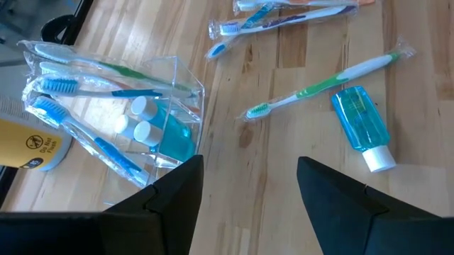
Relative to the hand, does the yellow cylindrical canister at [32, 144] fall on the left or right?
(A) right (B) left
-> (B)
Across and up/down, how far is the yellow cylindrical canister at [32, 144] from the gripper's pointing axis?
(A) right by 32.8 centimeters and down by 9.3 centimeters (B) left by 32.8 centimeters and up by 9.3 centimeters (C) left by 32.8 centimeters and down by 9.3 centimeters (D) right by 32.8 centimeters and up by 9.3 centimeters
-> (C)
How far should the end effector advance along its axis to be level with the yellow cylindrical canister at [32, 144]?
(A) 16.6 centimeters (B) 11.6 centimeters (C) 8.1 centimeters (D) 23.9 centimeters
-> (D)
